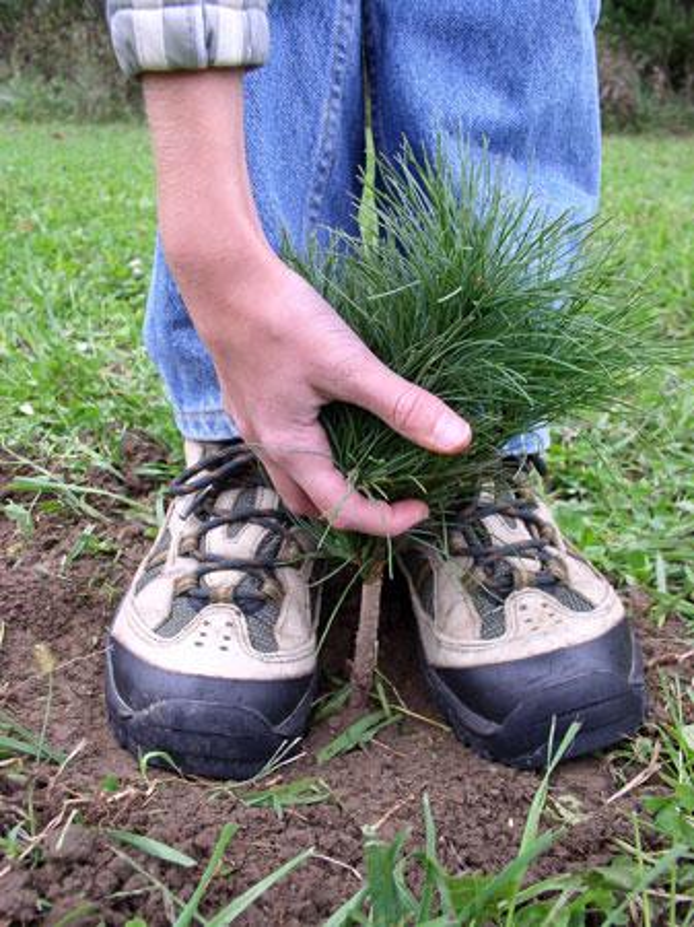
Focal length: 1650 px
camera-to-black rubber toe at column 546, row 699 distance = 84.1 cm
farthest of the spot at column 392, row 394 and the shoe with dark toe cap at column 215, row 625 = the shoe with dark toe cap at column 215, row 625
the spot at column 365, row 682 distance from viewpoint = 88.2 cm
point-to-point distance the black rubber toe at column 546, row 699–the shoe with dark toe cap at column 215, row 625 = 17.6 cm
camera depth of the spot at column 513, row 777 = 83.6 cm
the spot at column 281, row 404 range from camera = 77.0 cm
